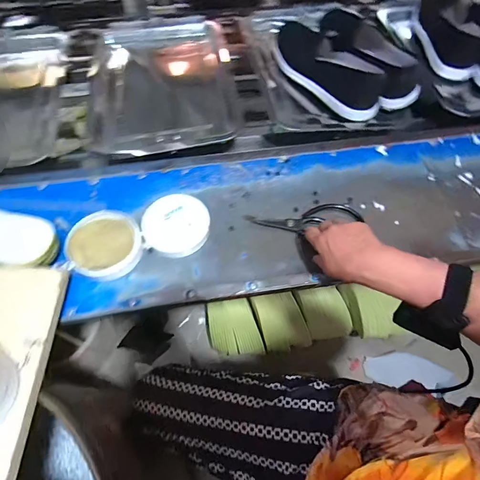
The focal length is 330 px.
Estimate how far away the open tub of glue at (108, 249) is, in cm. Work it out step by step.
Edges: (64, 245), (143, 245)
True span across the line of sight ≈ 11.6 cm
Span in pixels = 143 − 64 = 79 px
Distance = focal length × true span ÷ span in pixels = 330 × 11.6 ÷ 79 = 48.5 cm
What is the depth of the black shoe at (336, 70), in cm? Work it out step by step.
Edges: (275, 42), (379, 104)
True span across the line of sight ≈ 22.3 cm
Span in pixels = √((379 − 275)² + (104 − 42)²) = 121 px
Distance = focal length × true span ÷ span in pixels = 330 × 22.3 ÷ 121 = 60.8 cm
